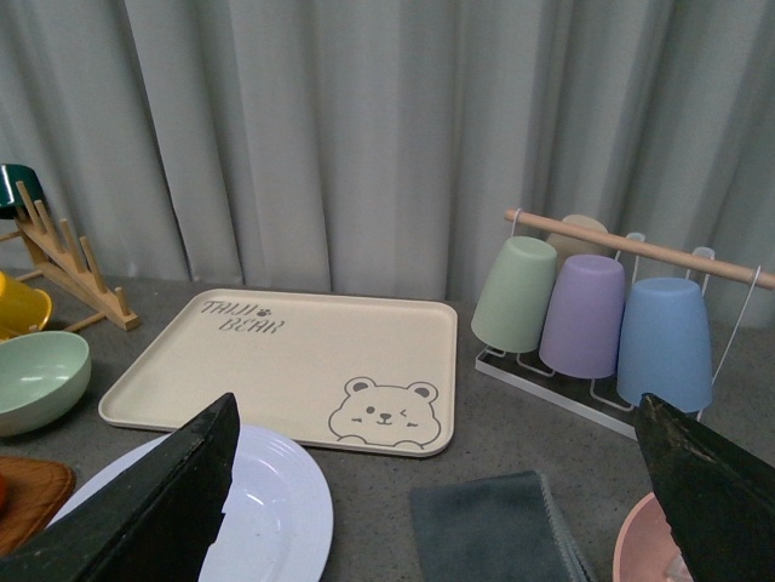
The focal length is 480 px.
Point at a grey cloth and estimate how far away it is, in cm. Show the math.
Position in the image: (497, 528)
Opposite edges: (417, 546), (566, 525)
Span in pixels = sqrt((566 - 417)^2 + (546 - 525)^2) = 150 px
True span: about 12.2 cm
Depth = focal length * true span / span in pixels = 480 * 12.2 / 150 = 39.0 cm
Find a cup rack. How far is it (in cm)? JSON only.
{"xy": [590, 399], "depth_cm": 52.0}
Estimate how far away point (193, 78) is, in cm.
60.4
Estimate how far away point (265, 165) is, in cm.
64.1
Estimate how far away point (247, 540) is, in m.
0.384
